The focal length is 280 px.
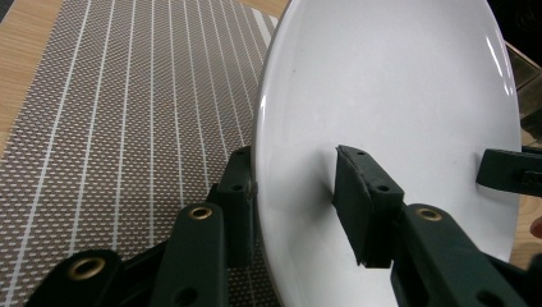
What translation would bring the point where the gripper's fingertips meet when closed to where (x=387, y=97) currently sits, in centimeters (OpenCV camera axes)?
(4.3, -3.3, 1.2)

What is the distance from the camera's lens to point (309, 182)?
92 mm

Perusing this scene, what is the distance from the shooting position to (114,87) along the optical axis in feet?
0.48

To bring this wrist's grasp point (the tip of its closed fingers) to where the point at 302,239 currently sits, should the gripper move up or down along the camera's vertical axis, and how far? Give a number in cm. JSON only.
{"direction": "down", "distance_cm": 1.9}

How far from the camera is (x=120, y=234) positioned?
10.5 cm

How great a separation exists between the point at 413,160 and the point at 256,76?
13.5cm

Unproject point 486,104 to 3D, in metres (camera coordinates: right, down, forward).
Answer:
(0.138, -0.032, 0.177)

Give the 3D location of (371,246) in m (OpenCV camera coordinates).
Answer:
(0.026, 0.024, 0.073)

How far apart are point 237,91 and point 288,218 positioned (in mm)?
133

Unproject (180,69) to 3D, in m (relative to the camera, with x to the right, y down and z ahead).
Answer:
(-0.060, -0.056, 0.183)

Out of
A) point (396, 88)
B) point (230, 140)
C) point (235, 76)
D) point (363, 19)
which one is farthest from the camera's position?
point (235, 76)

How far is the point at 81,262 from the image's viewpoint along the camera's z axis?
5.4cm

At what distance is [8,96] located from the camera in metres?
0.12

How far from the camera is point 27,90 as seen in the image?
0.12 metres

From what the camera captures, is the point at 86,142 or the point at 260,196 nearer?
the point at 260,196

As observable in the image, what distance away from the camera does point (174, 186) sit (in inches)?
5.04

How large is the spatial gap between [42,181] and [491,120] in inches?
9.58

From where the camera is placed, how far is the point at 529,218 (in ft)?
1.03

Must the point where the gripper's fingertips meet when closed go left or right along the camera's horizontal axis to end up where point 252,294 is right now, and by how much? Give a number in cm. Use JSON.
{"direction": "left", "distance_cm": 1.8}

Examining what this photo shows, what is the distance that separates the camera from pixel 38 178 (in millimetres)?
104

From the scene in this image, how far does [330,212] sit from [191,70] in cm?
14.1

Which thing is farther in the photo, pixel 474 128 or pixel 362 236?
pixel 474 128

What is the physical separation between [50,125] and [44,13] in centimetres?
8.5

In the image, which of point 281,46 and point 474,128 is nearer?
point 281,46

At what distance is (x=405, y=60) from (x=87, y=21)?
18.5cm

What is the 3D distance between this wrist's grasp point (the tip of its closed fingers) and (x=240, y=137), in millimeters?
66

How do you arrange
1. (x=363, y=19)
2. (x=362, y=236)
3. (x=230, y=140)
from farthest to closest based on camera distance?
1. (x=230, y=140)
2. (x=363, y=19)
3. (x=362, y=236)
